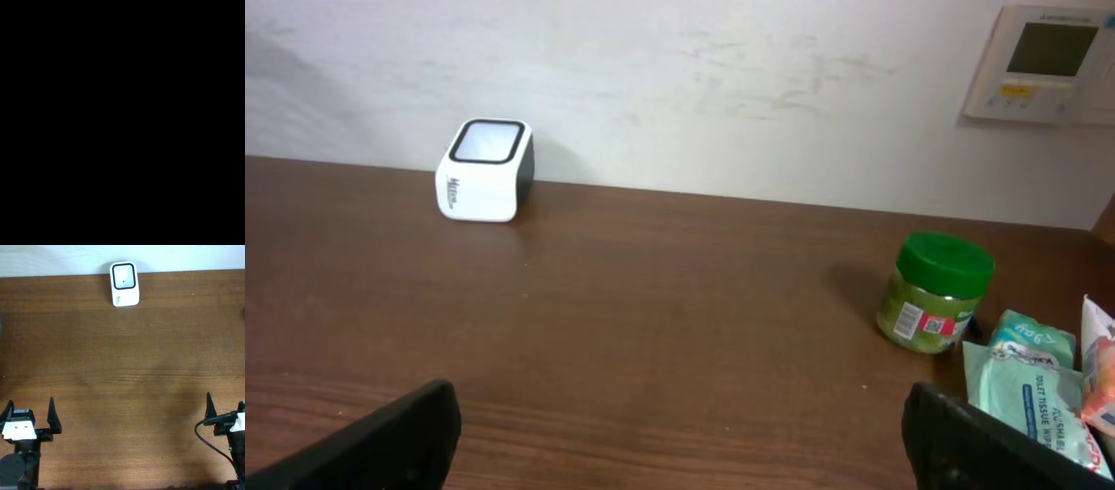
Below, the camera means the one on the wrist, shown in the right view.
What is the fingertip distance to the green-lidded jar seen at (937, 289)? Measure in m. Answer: roughly 0.320 meters
